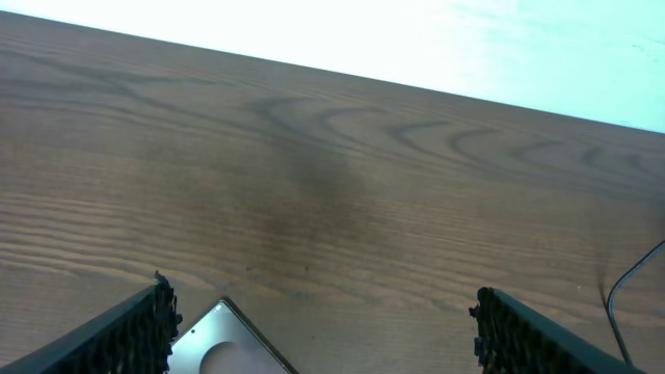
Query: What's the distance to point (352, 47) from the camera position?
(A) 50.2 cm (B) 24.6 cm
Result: A
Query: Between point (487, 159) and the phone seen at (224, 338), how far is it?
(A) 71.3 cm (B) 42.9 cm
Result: B
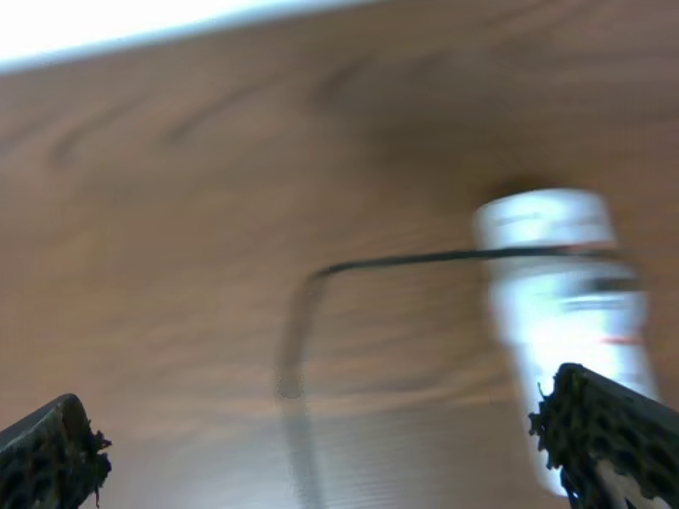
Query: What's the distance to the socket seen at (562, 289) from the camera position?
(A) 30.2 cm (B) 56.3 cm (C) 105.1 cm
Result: A
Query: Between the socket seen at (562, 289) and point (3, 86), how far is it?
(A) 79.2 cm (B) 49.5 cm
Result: B
